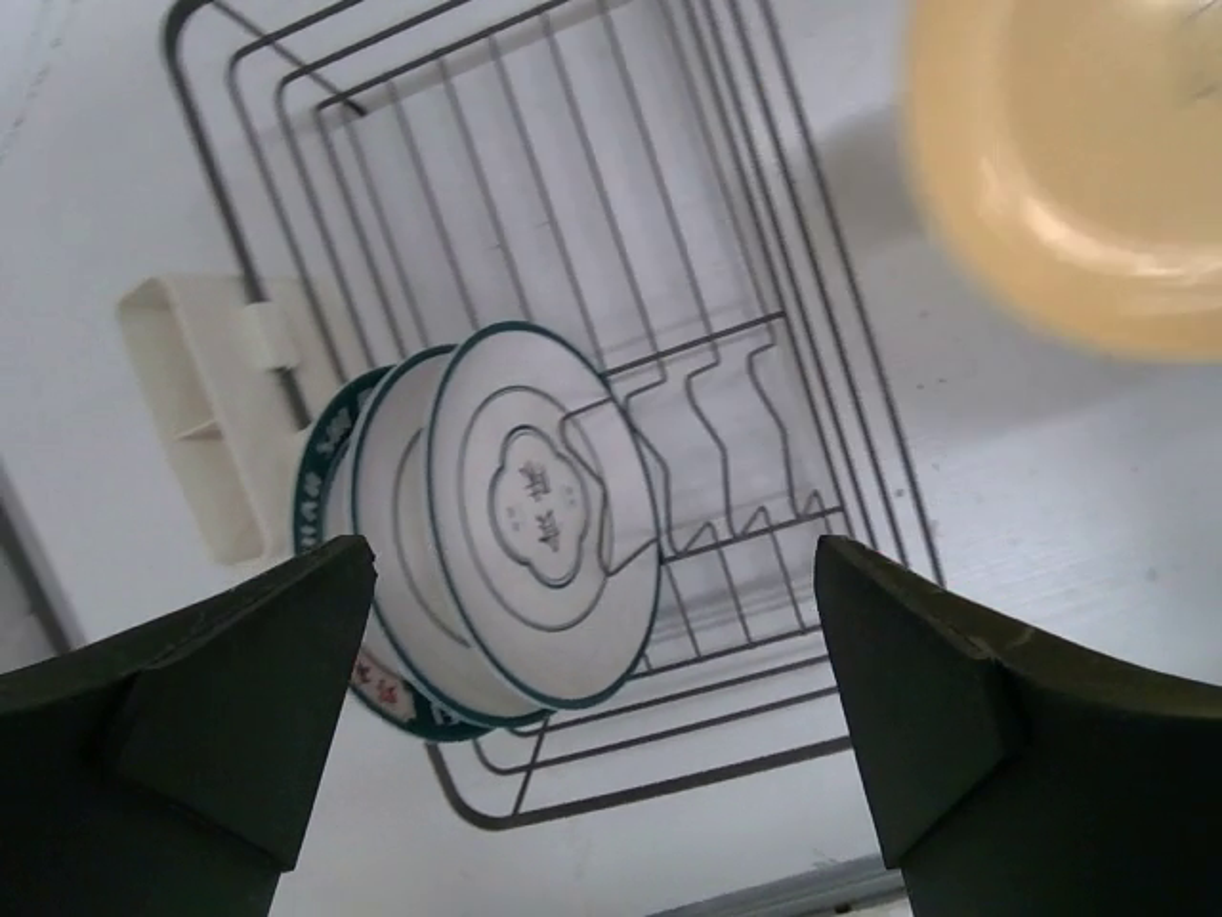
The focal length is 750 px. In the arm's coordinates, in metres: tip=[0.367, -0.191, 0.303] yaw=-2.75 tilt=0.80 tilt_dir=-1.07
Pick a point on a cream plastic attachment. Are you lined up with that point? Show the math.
Cream plastic attachment: pixel (191, 411)
Where the gripper would land, going straight down: (662, 450)
Offset right in the picture ≈ -0.198 m
Offset up in the picture ≈ 0.027 m
Picture right, in the arm's axes = (cos(yaw), sin(yaw)) = (cos(-2.75), sin(-2.75)) = (-0.924, -0.382)
Picture up, in the arm's axes = (-sin(yaw), cos(yaw)) = (0.382, -0.924)
Move = offset right · picture right + offset up · picture up = -0.198 · (-0.924, -0.382) + 0.027 · (0.382, -0.924) = (0.193, 0.051) m
New position = tip + move = (0.367, -0.191) + (0.193, 0.051) = (0.560, -0.140) m
Length of the move = √(0.193² + 0.051²) = 0.200 m
Lined up (within 0.02 m)? 0.200 ≥ 0.02, so no
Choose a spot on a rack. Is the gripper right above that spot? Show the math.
Rack: pixel (762, 211)
Where the gripper would land, going straight down: (662, 450)
Offset right in the picture ≈ 0.055 m
Offset up in the picture ≈ 0.130 m
Picture right, in the arm's axes = (cos(yaw), sin(yaw)) = (cos(-2.75), sin(-2.75)) = (-0.924, -0.382)
Picture up, in the arm's axes = (-sin(yaw), cos(yaw)) = (0.382, -0.924)
Move = offset right · picture right + offset up · picture up = 0.055 · (-0.924, -0.382) + 0.130 · (0.382, -0.924) = (-0.001, -0.141) m
New position = tip + move = (0.367, -0.191) + (-0.001, -0.141) = (0.366, -0.332) m
Length of the move = √((-0.001)² + (-0.141)²) = 0.141 m
Lined up (within 0.02 m)? 0.141 ≥ 0.02, so no
